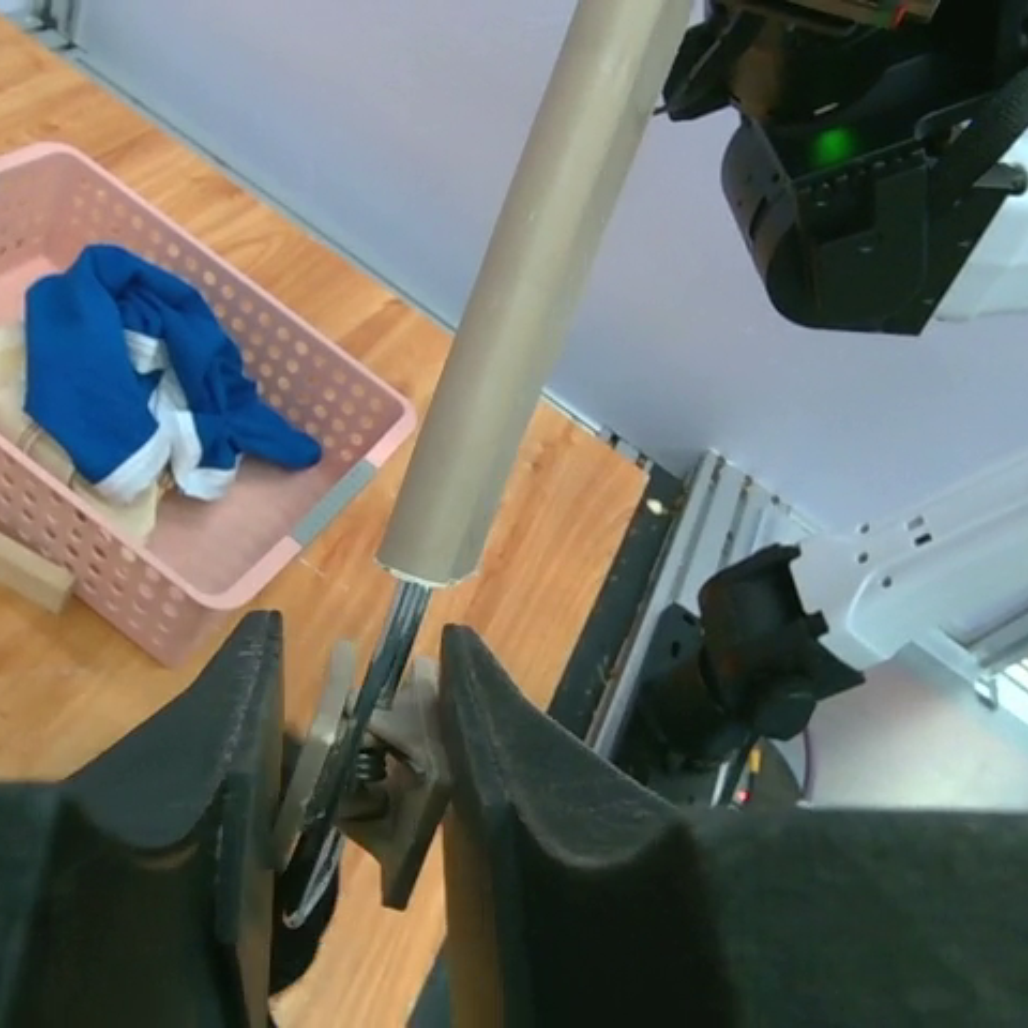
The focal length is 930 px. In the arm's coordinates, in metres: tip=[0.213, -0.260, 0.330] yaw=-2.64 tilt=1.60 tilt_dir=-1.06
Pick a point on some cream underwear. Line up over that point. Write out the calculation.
Cream underwear: pixel (20, 369)
Going straight down, the gripper lands at: (376, 638)
Offset right in the picture ~ -0.115 m
Offset up in the picture ~ 0.302 m
Picture right, in the arm's axes = (cos(yaw), sin(yaw)) = (cos(-2.64), sin(-2.64)) = (-0.877, -0.481)
Picture up, in the arm's axes = (-sin(yaw), cos(yaw)) = (0.481, -0.877)
Move = offset right * picture right + offset up * picture up = -0.115 * (-0.877, -0.481) + 0.302 * (0.481, -0.877) = (0.246, -0.210) m
Goal = tip + move = (0.213, -0.260) + (0.246, -0.210) = (0.459, -0.470) m
Distance to move = sqrt(0.246**2 + (-0.210)**2) = 0.323 m
Already lined up (within 0.02 m)? 0.323 >= 0.02, so no
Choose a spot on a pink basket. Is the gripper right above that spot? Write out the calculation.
Pink basket: pixel (20, 504)
Going straight down, the gripper lands at: (376, 638)
Offset right in the picture ~ -0.094 m
Offset up in the picture ~ 0.226 m
Picture right, in the arm's axes = (cos(yaw), sin(yaw)) = (cos(-2.64), sin(-2.64)) = (-0.877, -0.481)
Picture up, in the arm's axes = (-sin(yaw), cos(yaw)) = (0.481, -0.877)
Move = offset right * picture right + offset up * picture up = -0.094 * (-0.877, -0.481) + 0.226 * (0.481, -0.877) = (0.191, -0.153) m
Goal = tip + move = (0.213, -0.260) + (0.191, -0.153) = (0.404, -0.413) m
Distance to move = sqrt(0.191**2 + (-0.153)**2) = 0.245 m
Lined up (within 0.02 m)? 0.245 >= 0.02, so no
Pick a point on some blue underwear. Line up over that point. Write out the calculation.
Blue underwear: pixel (131, 375)
Going straight down, the gripper lands at: (376, 638)
Offset right in the picture ~ -0.058 m
Offset up in the picture ~ 0.277 m
Picture right, in the arm's axes = (cos(yaw), sin(yaw)) = (cos(-2.64), sin(-2.64)) = (-0.877, -0.481)
Picture up, in the arm's axes = (-sin(yaw), cos(yaw)) = (0.481, -0.877)
Move = offset right * picture right + offset up * picture up = -0.058 * (-0.877, -0.481) + 0.277 * (0.481, -0.877) = (0.184, -0.215) m
Goal = tip + move = (0.213, -0.260) + (0.184, -0.215) = (0.397, -0.475) m
Distance to move = sqrt(0.184**2 + (-0.215)**2) = 0.283 m
Already lined up (within 0.02 m)? 0.283 >= 0.02, so no
